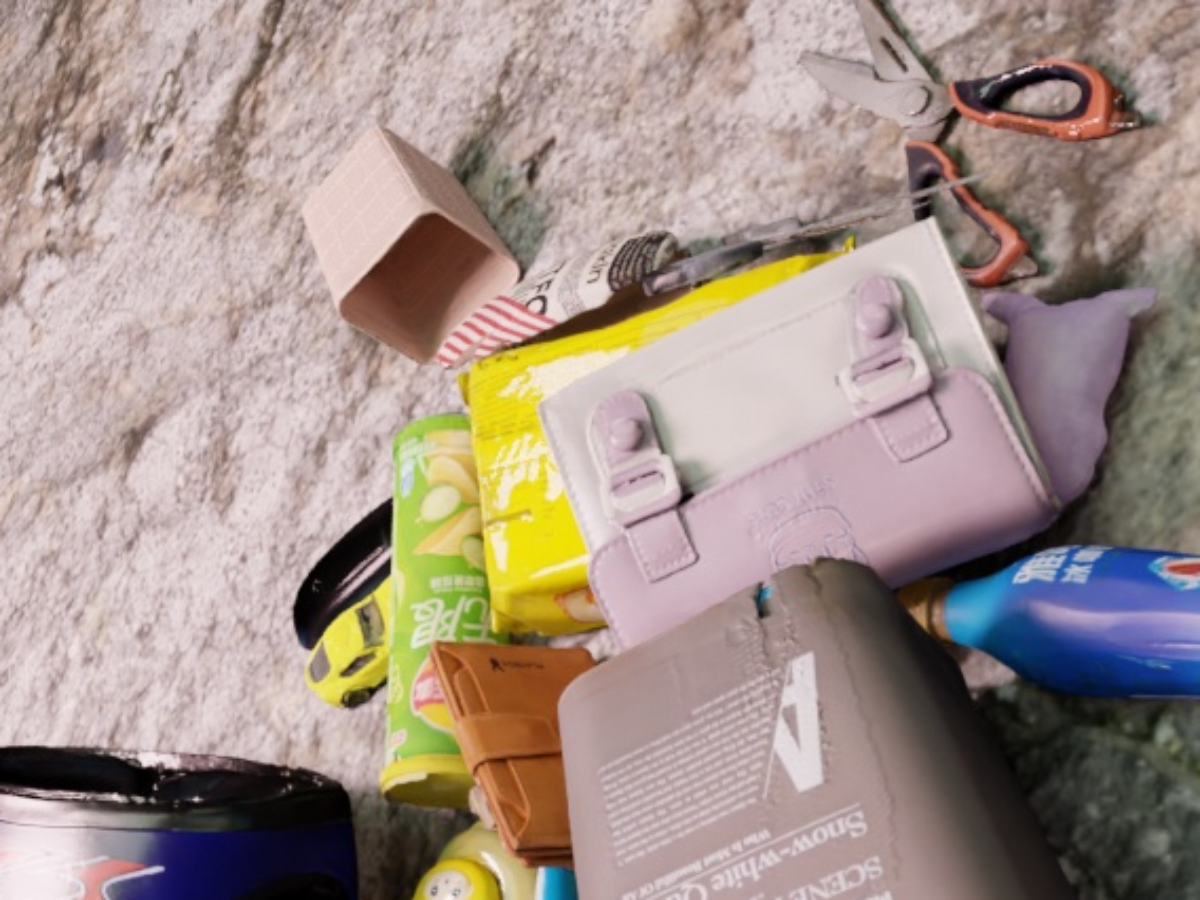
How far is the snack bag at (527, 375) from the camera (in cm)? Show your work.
Edge pixels: (751, 266), (509, 635)
True span across the line of sight ~ 22.6 cm
Span in the image = sqrt((751 - 509)**2 + (635 - 266)**2) = 441 px
Focal length ~ 1940 px
Distance = focal length * true span / span in the image = 1940 * 22.6 / 441 = 99.4 cm
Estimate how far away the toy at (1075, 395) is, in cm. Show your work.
Edge pixels: (1069, 301), (1068, 505)
True span across the line of sight ~ 9.3 cm
Span in the image = sqrt((1069 - 1068)**2 + (505 - 301)**2) = 204 px
Distance = focal length * true span / span in the image = 1940 * 9.3 / 204 = 88.4 cm
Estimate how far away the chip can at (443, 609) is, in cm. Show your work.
Edge pixels: (448, 413), (433, 808)
True span across the line of sight ~ 22.0 cm
Span in the image = sqrt((448 - 433)**2 + (808 - 413)**2) = 395 px
Distance = focal length * true span / span in the image = 1940 * 22.0 / 395 = 108.1 cm
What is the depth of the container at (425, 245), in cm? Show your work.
Edge pixels: (334, 166), (467, 319)
True span across the line of sight ~ 12.5 cm
Span in the image = sqrt((467 - 334)**2 + (319 - 166)**2) = 203 px
Distance = focal length * true span / span in the image = 1940 * 12.5 / 203 = 119.5 cm
